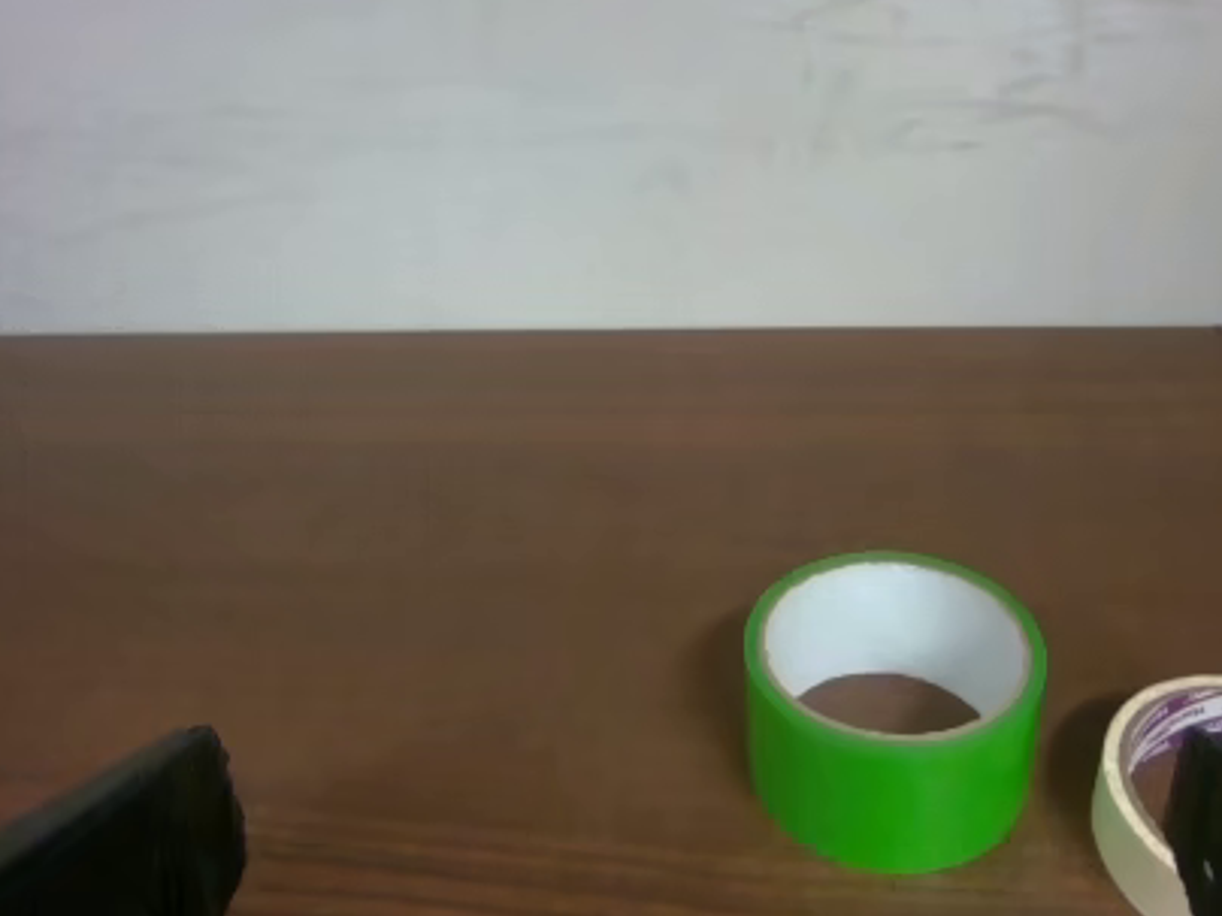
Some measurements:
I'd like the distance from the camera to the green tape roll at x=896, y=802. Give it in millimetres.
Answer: 269 millimetres
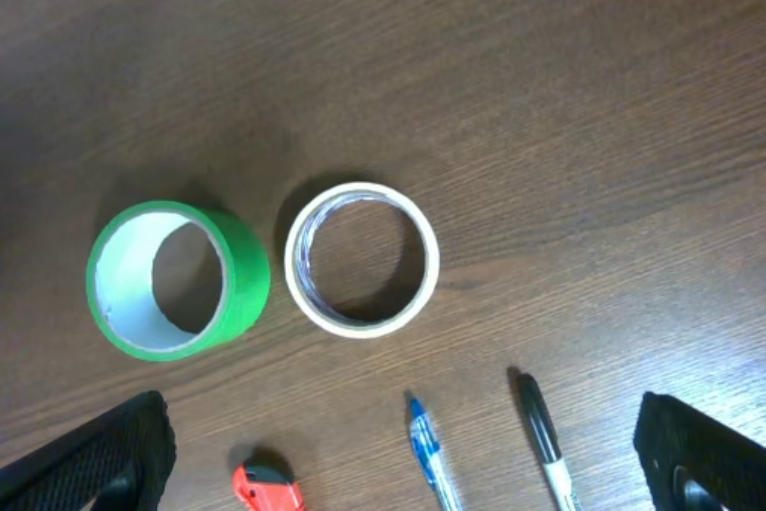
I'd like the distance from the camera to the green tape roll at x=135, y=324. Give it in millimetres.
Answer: 291 millimetres
